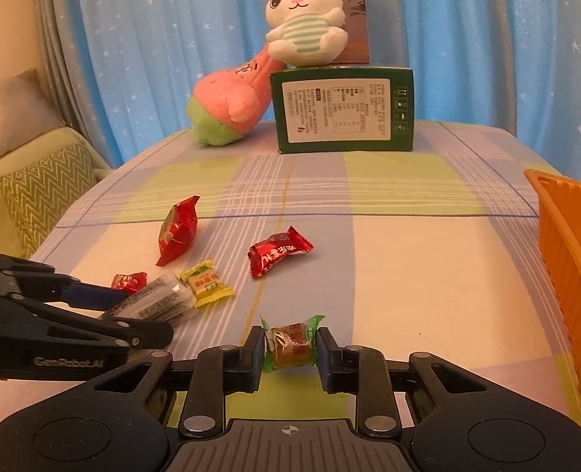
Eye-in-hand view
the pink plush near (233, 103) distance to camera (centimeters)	46.2
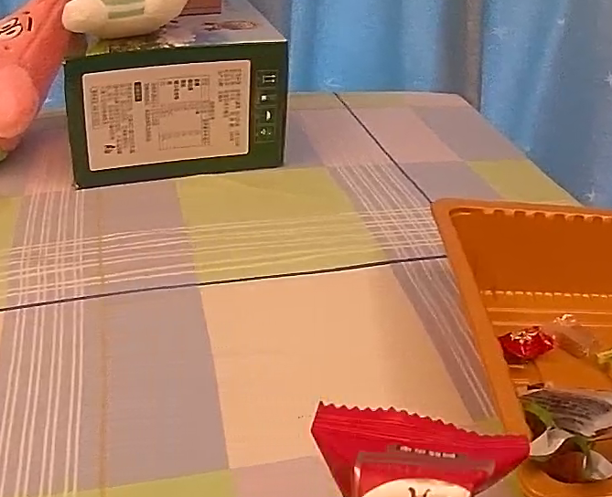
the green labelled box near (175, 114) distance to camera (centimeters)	61.4
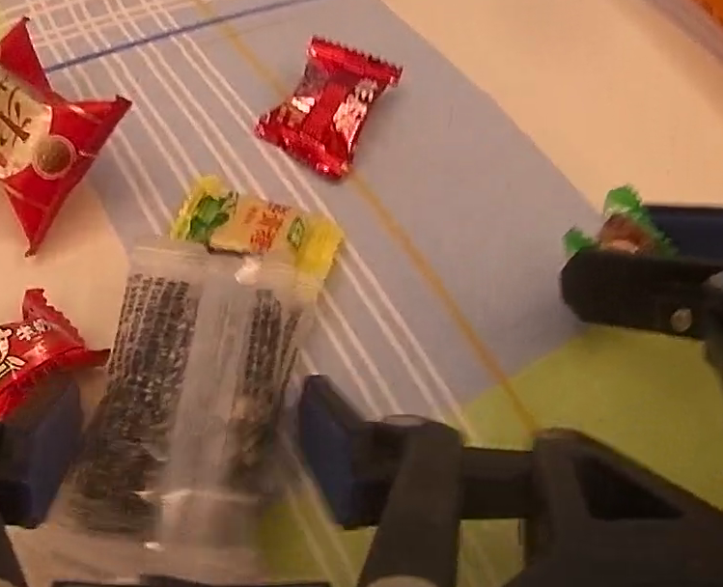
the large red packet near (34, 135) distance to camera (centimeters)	17.8
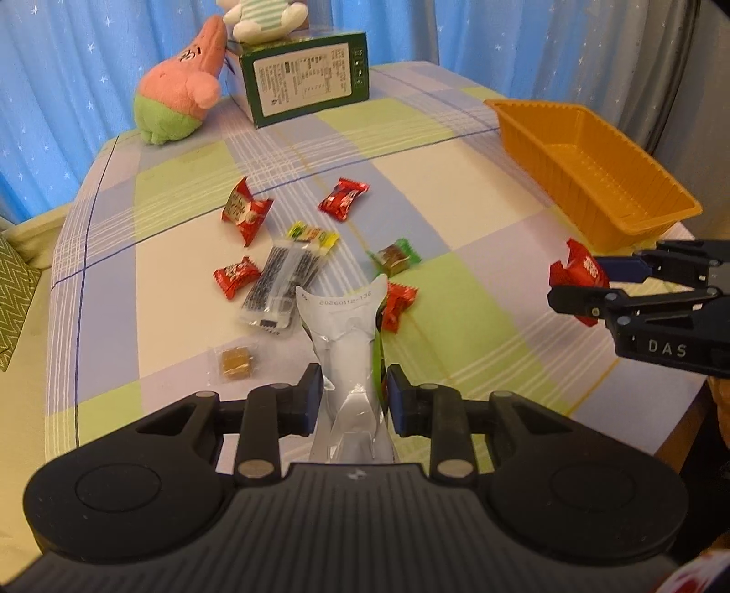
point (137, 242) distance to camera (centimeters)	32.9
